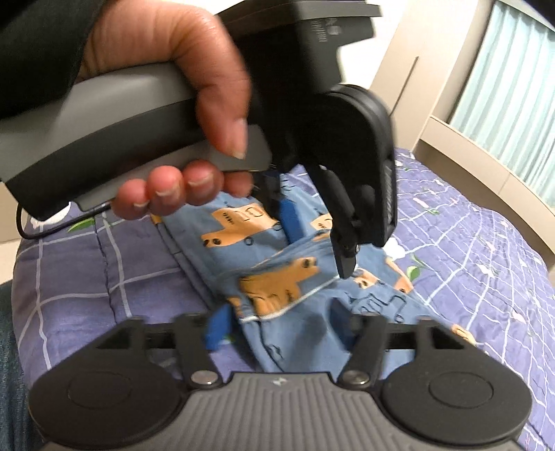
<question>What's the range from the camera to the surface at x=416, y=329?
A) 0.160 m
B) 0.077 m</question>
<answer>B) 0.077 m</answer>
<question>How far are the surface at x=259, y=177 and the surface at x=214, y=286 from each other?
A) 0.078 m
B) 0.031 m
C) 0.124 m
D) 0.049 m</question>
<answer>A) 0.078 m</answer>
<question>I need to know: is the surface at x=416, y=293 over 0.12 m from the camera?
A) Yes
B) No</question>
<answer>A) Yes</answer>
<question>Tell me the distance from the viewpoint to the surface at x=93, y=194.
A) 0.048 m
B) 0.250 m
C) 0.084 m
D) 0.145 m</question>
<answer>C) 0.084 m</answer>
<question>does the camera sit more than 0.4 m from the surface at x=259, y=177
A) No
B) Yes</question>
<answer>A) No</answer>
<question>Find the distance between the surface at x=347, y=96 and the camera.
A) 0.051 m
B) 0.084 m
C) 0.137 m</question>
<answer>B) 0.084 m</answer>
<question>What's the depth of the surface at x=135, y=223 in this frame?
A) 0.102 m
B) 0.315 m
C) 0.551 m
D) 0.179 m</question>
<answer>D) 0.179 m</answer>
